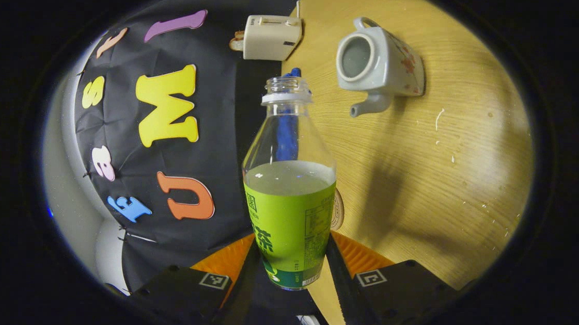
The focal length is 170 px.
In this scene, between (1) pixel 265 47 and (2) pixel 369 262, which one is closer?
(2) pixel 369 262

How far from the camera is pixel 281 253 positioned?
93mm

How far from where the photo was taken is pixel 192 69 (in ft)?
1.486

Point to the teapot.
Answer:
(378, 65)

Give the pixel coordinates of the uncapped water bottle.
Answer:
(289, 205)

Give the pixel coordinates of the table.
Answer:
(440, 174)

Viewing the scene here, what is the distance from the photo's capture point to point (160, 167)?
56.1cm

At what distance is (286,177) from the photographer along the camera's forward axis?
8.3 cm

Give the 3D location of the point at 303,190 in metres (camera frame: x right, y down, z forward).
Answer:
(0.007, 0.016, 0.082)

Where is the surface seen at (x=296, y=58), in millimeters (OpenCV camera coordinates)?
(19, -343, 389)

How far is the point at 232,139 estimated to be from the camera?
23.32 inches

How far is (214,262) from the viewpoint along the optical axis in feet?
0.266

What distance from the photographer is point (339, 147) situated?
24.5cm

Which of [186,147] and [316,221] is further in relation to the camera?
[186,147]

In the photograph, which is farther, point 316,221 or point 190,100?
point 190,100

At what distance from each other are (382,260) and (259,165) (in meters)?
0.104

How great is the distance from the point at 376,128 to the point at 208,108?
572 millimetres

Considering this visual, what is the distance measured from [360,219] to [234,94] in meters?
0.587

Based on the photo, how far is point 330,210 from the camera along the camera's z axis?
98 millimetres

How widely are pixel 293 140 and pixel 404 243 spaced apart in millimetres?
152
